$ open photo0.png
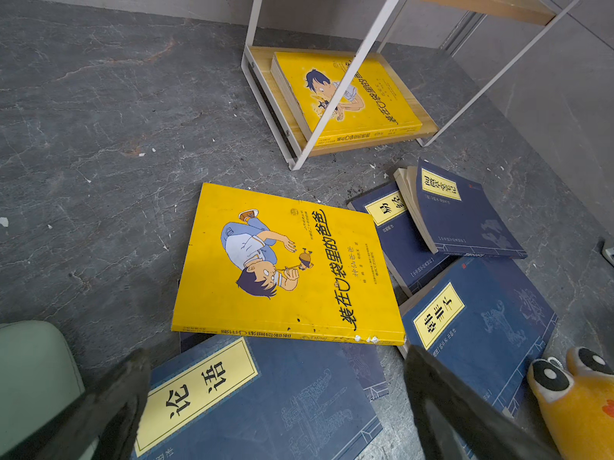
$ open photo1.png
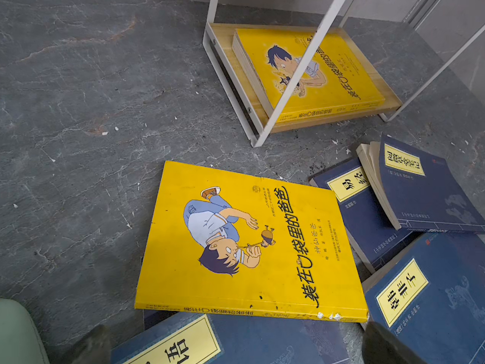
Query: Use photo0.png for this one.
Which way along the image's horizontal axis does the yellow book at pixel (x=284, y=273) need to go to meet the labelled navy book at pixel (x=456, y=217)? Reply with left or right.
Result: right
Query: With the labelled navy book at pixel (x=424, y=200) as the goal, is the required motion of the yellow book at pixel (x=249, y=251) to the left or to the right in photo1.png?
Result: right
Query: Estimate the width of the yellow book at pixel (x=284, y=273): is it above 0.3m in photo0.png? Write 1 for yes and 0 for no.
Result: 0
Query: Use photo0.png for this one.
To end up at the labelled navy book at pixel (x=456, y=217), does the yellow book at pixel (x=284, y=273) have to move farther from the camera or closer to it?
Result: farther
